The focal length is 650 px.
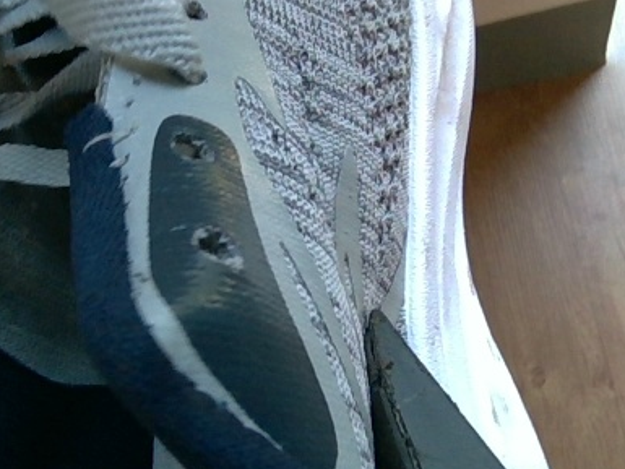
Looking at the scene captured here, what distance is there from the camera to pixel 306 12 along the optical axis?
0.335ft

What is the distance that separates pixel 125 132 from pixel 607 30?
1.988ft

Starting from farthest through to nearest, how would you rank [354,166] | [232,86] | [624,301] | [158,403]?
[624,301] > [354,166] > [232,86] > [158,403]

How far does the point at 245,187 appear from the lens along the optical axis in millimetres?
72

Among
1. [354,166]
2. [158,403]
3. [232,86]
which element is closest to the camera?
[158,403]

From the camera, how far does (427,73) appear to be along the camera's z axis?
0.396 ft

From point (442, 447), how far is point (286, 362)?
0.020 metres

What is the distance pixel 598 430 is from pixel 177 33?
529 mm

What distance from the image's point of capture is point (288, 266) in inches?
2.89

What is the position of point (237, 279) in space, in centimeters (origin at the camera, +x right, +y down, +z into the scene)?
(-0.8, 0.4, 6.5)

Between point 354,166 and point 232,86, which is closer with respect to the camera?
point 232,86

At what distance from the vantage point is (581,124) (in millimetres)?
596

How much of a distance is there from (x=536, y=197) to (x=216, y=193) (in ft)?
1.837

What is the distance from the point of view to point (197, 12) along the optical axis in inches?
3.34

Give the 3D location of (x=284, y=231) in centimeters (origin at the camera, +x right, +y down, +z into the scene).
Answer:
(-0.3, 0.0, 7.5)

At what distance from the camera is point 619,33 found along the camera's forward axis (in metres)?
0.610

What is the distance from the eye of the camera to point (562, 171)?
1.928ft

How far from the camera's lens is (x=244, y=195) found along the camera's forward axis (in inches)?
2.82

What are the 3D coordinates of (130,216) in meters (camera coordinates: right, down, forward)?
(-0.018, -0.002, 0.064)

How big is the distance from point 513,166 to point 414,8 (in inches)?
19.95

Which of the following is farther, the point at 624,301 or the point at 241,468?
the point at 624,301

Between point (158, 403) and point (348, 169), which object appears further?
point (348, 169)
